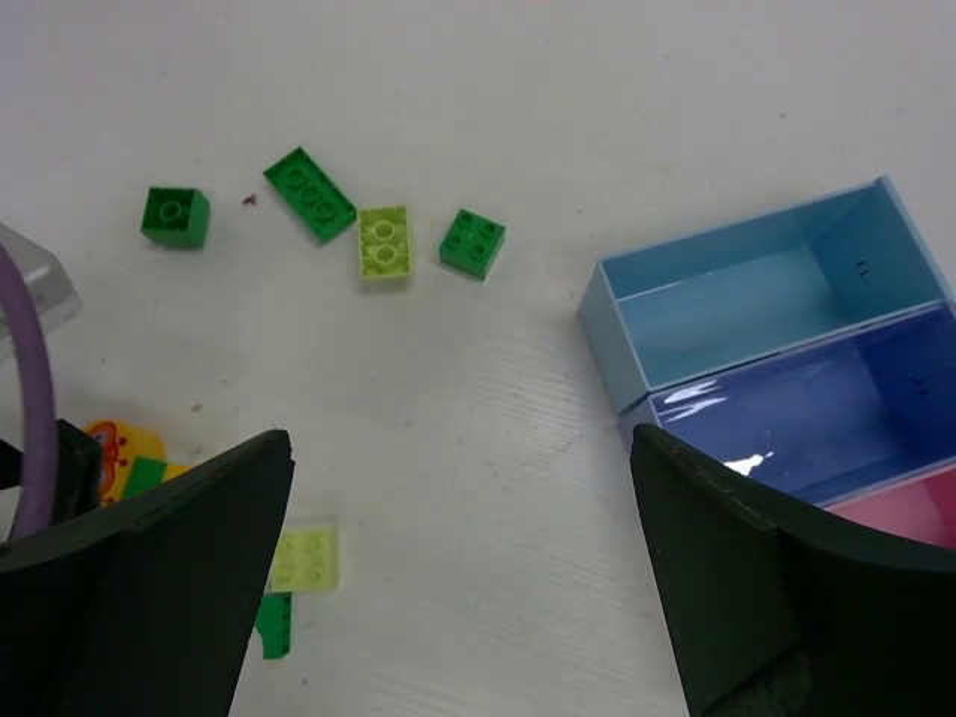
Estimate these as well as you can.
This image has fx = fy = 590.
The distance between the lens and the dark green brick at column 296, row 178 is 0.388 m.
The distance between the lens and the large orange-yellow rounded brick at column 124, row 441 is 0.321 m.
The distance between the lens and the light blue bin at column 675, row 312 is 0.367 m.
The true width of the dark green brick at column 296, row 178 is 0.030 m.
